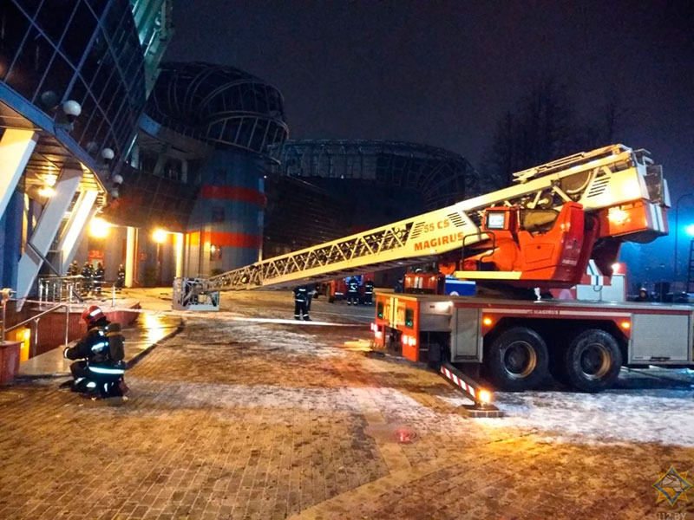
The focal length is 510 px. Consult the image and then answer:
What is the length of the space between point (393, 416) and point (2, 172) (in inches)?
326

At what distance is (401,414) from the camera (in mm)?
6562

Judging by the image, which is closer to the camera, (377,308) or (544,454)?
(544,454)

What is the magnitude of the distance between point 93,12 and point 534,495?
11136 millimetres

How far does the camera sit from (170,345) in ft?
37.0

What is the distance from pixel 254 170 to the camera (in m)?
35.7

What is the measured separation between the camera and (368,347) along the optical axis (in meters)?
11.7

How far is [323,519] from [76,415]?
3.77 metres

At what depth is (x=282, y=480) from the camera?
4.41 meters

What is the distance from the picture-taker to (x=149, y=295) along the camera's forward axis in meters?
25.6

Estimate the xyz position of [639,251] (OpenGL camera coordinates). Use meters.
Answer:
(19.01, 0.54, -33.31)

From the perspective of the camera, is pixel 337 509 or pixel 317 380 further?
pixel 317 380

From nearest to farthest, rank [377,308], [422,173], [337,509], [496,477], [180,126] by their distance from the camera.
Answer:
[337,509] < [496,477] < [377,308] < [180,126] < [422,173]

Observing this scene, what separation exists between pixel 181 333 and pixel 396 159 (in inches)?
1760

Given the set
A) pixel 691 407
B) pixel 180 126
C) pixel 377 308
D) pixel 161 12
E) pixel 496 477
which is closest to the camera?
pixel 496 477

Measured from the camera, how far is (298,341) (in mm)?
12406

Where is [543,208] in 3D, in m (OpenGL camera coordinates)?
(3.20, 0.84, -8.34)

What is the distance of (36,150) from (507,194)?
1012cm

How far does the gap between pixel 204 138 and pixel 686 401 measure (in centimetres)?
3075

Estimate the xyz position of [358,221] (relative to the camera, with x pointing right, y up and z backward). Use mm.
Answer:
(1122, 3697, -49125)

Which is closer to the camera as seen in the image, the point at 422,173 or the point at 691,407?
the point at 691,407

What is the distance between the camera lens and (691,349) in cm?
834

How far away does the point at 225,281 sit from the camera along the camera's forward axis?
1703 cm
